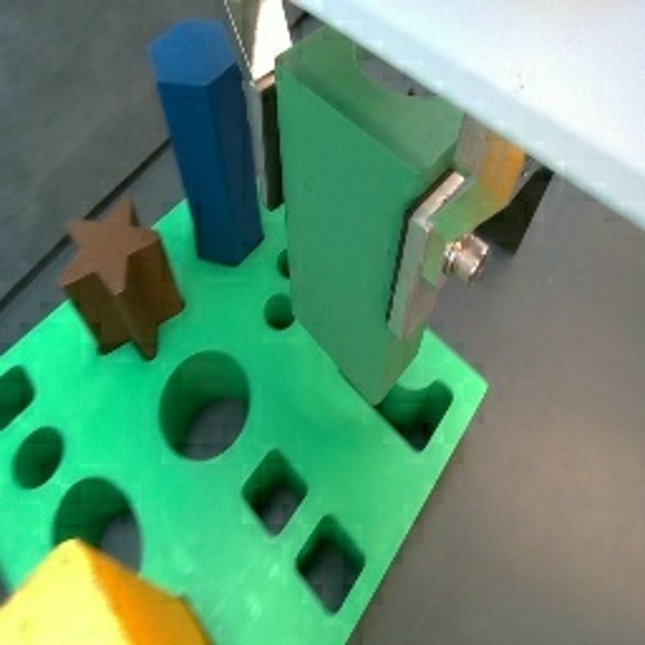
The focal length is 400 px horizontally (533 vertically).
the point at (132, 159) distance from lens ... 37.3 cm.
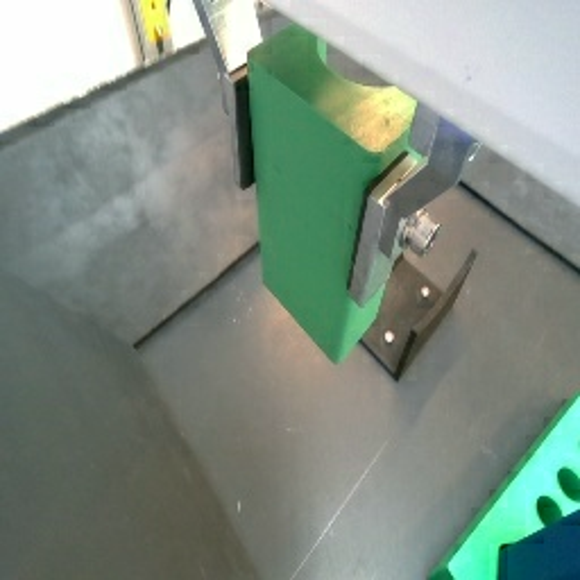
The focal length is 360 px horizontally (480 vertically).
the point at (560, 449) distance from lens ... 31.3 cm.
